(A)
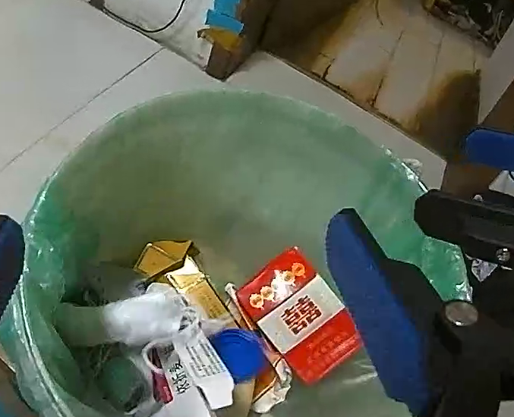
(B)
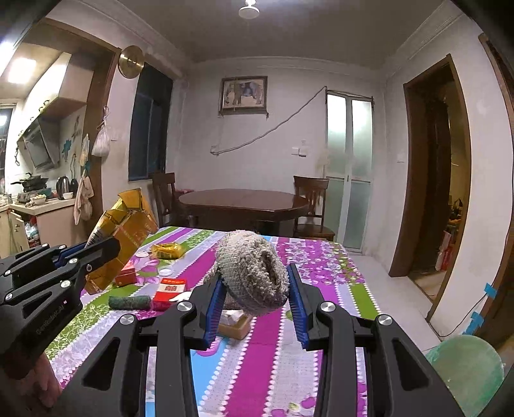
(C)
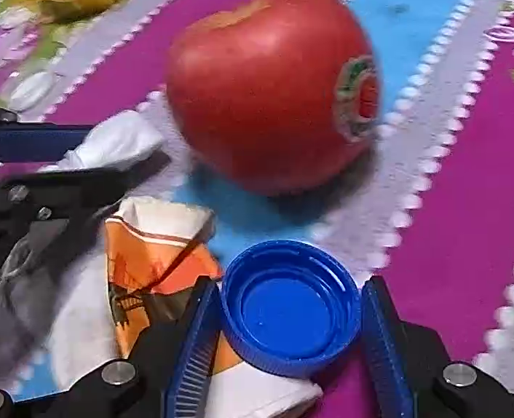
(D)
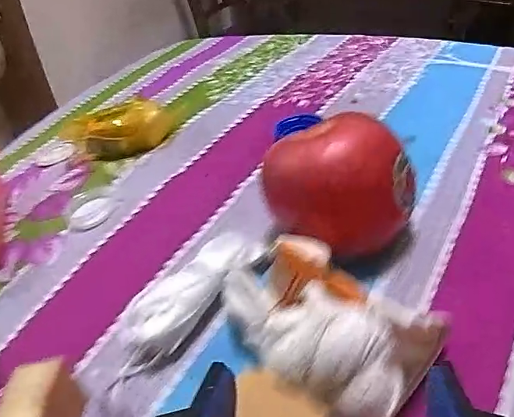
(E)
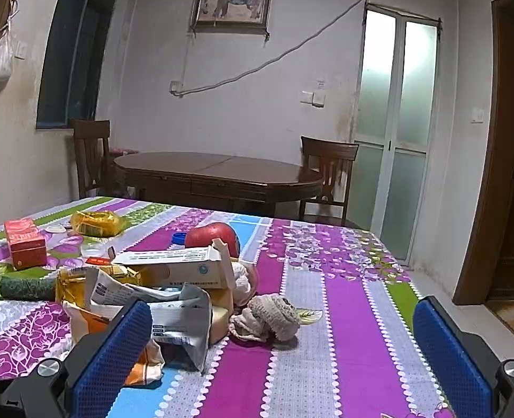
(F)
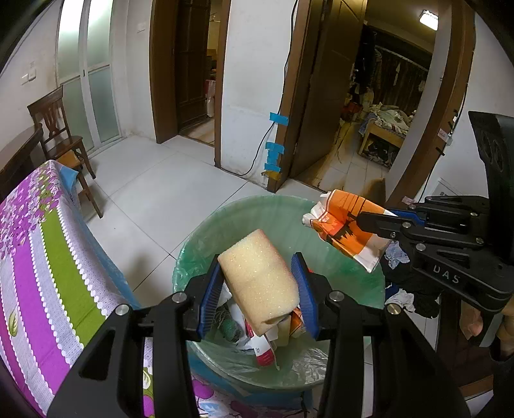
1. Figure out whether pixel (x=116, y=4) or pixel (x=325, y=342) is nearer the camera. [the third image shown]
pixel (x=325, y=342)
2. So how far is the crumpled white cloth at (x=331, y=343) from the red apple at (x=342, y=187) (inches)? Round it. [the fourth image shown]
3
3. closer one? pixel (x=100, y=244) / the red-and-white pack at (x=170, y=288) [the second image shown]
pixel (x=100, y=244)
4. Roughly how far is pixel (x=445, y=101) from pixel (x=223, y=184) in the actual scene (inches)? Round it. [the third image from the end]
8
